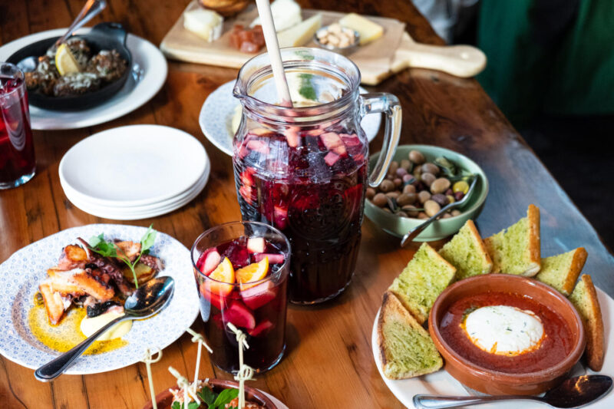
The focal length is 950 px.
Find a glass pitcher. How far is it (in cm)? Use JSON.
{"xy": [311, 163], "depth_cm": 79.4}
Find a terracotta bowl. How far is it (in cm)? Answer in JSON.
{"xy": [496, 377], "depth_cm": 75.1}
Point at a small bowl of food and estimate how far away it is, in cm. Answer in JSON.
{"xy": [506, 334], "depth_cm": 79.0}
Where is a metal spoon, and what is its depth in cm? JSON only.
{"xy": [132, 311], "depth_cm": 84.1}
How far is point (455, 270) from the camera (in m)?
0.85
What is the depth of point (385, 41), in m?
1.32
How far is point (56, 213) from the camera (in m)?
1.00
